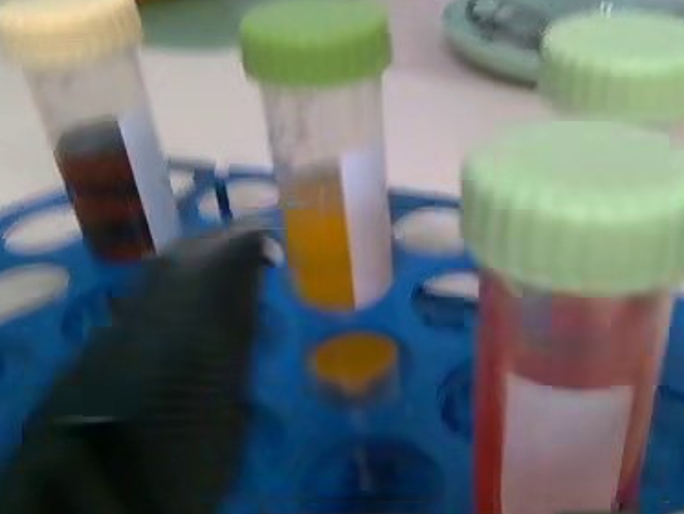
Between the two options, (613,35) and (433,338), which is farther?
(433,338)

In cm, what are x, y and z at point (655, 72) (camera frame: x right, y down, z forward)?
(5.6, -3.3, 12.2)

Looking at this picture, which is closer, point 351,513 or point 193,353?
point 193,353

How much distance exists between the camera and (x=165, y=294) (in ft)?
0.275

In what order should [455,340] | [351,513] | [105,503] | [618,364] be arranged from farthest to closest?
[455,340]
[351,513]
[618,364]
[105,503]

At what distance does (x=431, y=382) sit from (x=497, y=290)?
71 mm

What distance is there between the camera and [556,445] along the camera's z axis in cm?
10.2

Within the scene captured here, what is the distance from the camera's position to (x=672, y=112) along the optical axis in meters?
0.125

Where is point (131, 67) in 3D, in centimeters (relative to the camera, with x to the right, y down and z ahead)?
(-5.3, -4.8, 18.9)

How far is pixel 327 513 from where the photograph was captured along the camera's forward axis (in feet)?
0.431

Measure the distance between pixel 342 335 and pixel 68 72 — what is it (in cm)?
9.1

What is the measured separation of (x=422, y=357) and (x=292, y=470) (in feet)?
0.135

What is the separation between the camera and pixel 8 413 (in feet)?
0.548

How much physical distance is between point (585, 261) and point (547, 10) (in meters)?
0.368

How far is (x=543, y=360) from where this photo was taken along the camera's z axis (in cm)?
9.5

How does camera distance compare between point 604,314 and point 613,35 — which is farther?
point 613,35

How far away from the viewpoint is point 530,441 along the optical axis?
0.104 m

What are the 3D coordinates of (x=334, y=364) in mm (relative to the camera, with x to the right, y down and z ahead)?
(-1, 25, 173)

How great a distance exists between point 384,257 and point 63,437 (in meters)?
0.124

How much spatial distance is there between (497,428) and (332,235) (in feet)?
0.276

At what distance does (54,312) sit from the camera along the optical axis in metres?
0.197

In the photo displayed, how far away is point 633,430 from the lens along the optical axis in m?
0.101

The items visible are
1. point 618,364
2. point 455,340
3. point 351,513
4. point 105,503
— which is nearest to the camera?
point 105,503
